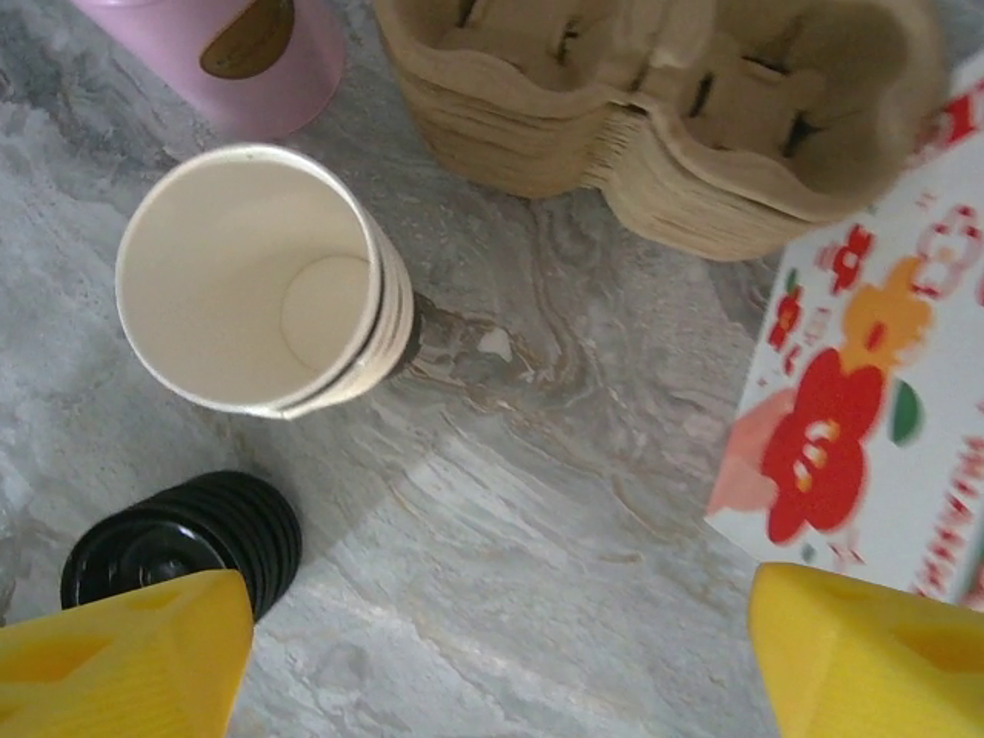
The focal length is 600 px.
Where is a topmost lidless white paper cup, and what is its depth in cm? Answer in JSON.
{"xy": [254, 254], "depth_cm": 25.3}
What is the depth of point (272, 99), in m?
0.339
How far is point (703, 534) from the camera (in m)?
0.356
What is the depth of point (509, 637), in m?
0.361
